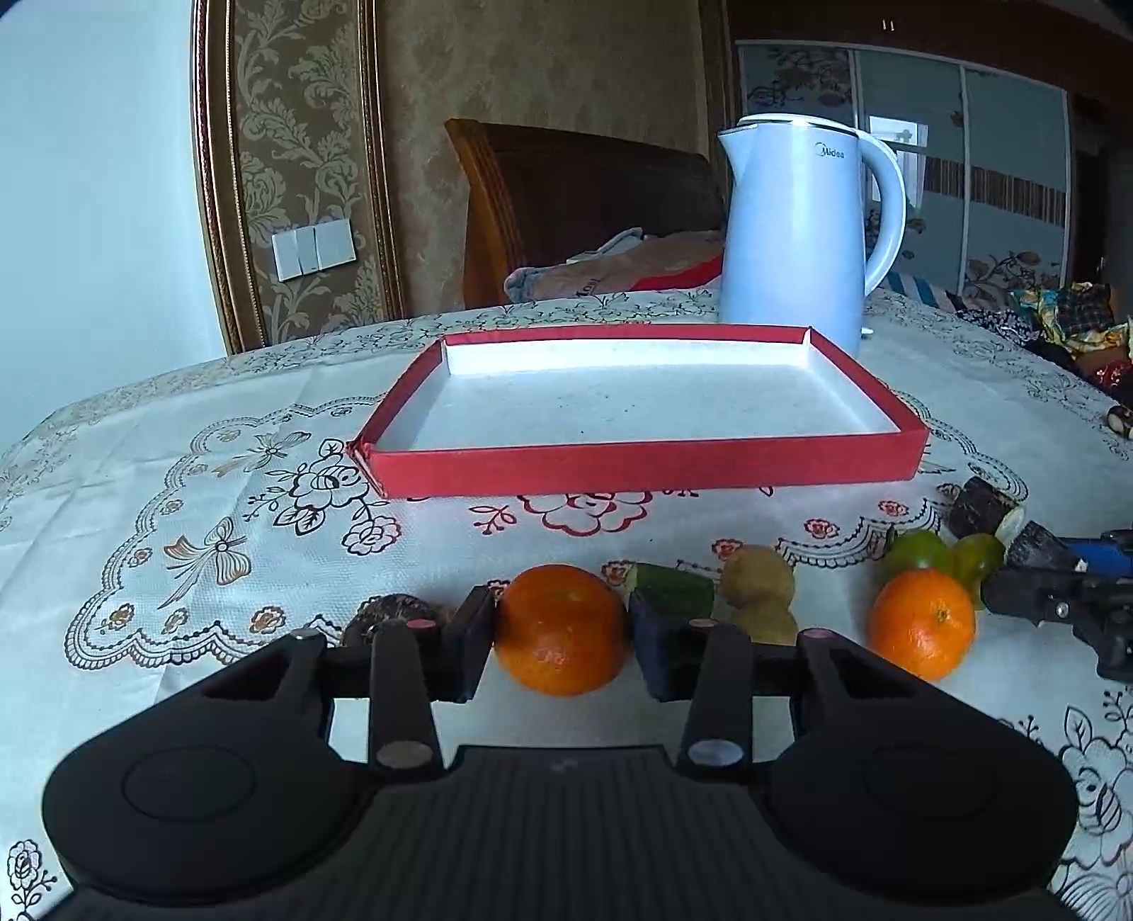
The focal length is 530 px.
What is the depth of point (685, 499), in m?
0.269
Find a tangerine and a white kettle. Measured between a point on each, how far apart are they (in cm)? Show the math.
Tangerine: pixel (560, 621), depth ~ 13.5 cm
White kettle: pixel (796, 266), depth ~ 41.2 cm
Gap in the image plane ~ 30.4 cm
Depth gap = 41.2 - 13.5 = 27.7 cm
Distance = sqrt(gap in the image plane**2 + depth gap**2) = sqrt(30.4**2 + 27.7**2) = 41.1 cm
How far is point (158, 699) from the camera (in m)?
0.156
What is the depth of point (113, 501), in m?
0.287
